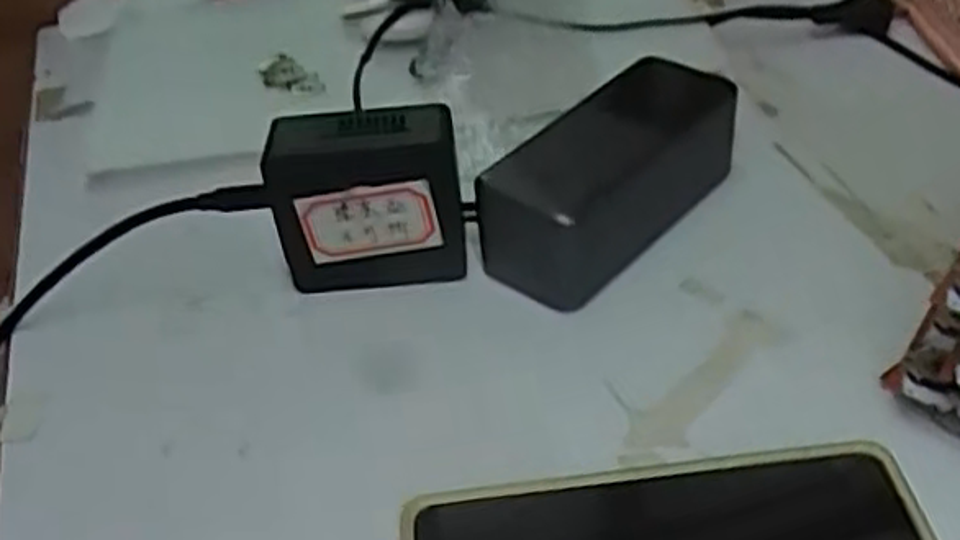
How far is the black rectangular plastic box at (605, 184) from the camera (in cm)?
45.2
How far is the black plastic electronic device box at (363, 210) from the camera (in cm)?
43.0
